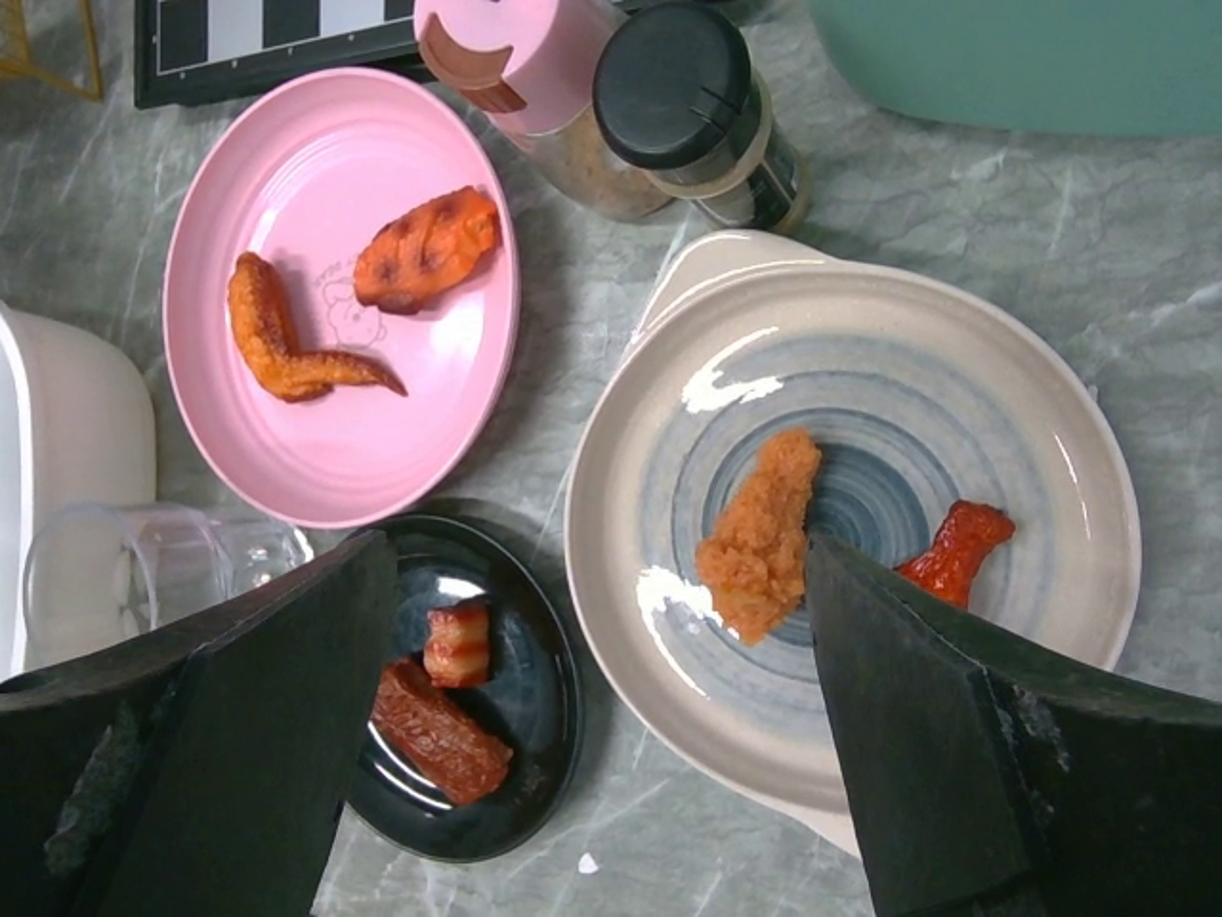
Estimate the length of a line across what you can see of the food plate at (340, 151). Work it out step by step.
Actual span ≈ 19.5 cm
Opposite edges: (341, 69), (341, 526)
Apparent span = 526 − 69 = 457 px
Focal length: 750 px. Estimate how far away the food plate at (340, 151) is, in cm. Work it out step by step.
Depth = focal length × actual span ÷ apparent span = 750 × 19.5 ÷ 457 = 32.0 cm
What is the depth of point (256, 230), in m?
0.363
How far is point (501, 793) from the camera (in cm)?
32.0
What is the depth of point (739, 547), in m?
0.241
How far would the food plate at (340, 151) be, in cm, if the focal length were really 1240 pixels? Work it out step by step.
Depth = focal length × actual span ÷ apparent span = 1240 × 19.5 ÷ 457 = 52.9 cm
